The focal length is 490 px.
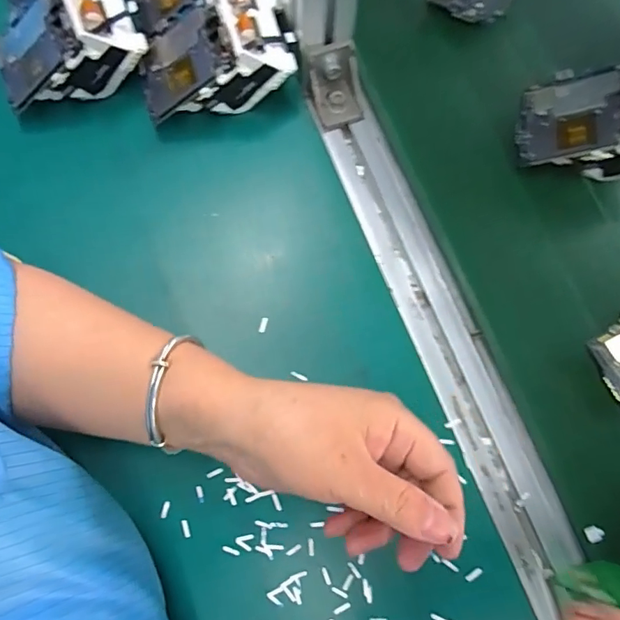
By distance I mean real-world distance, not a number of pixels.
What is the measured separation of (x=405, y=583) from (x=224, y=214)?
324mm

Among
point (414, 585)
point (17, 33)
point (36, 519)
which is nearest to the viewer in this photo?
point (36, 519)

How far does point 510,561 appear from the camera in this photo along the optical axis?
31.3 centimetres

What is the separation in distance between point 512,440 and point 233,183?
29.9 centimetres

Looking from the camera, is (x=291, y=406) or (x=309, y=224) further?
(x=309, y=224)

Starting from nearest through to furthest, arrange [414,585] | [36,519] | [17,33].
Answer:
[36,519]
[414,585]
[17,33]

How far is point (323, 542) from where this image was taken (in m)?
0.319

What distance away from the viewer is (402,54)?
460mm

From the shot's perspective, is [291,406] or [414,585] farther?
[414,585]

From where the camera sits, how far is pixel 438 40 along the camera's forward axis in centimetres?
45.7

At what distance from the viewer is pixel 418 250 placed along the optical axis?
39.7 centimetres

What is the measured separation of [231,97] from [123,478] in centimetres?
29.1

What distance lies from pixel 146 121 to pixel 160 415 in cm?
26.5

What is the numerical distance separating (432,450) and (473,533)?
138mm

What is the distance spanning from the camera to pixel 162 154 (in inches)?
16.47

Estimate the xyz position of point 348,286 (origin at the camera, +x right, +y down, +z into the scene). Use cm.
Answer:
(3.4, -1.8, 44.8)

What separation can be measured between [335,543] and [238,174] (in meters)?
0.301

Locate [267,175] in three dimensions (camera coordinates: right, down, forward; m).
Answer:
(-0.036, -0.109, 0.428)

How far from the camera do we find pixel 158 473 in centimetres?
33.0

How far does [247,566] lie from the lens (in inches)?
12.34

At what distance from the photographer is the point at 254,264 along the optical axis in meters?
0.450

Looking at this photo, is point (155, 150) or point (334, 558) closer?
point (334, 558)

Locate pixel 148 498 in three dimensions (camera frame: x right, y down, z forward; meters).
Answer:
(-0.112, 0.132, 0.325)
